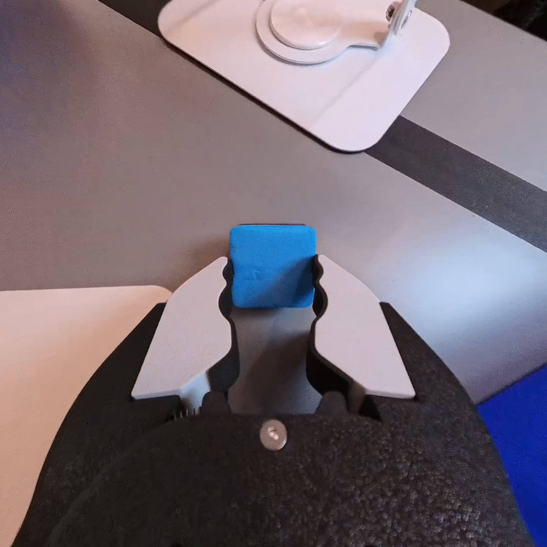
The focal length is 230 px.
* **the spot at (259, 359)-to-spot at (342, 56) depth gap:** 4.6cm
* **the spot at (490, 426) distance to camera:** 12.5cm
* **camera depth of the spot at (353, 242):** 17.0cm
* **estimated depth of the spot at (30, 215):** 17.0cm
